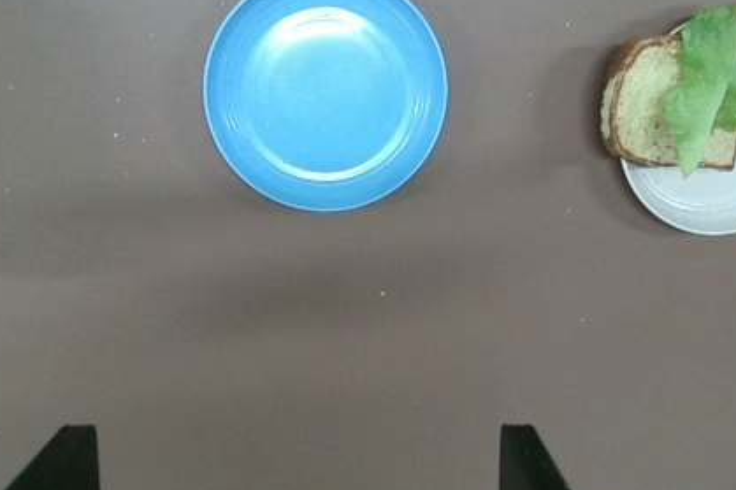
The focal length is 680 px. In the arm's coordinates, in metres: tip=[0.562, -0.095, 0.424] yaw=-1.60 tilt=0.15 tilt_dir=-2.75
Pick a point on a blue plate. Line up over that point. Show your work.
Blue plate: pixel (325, 90)
Spot straight below the gripper: (301, 142)
Gap right in the picture ≈ 0.022 m
Gap up in the picture ≈ 0.043 m
Picture right, in the arm's axes = (cos(yaw), sin(yaw)) = (cos(-1.60), sin(-1.60)) = (-0.029, -1.000)
Picture up, in the arm's axes = (-sin(yaw), cos(yaw)) = (1.000, -0.029)
Move = gap right × picture right + gap up × picture up = 0.022 × (-0.029, -1.000) + 0.043 × (1.000, -0.029) = (0.042, -0.023) m
Target = tip + move = (0.562, -0.095) + (0.042, -0.023) = (0.604, -0.118) m
Distance to move = √(0.042² + (-0.023)²) = 0.048 m
Lined up to begin with (within 0.02 m)? 0.048 ≥ 0.02, so no
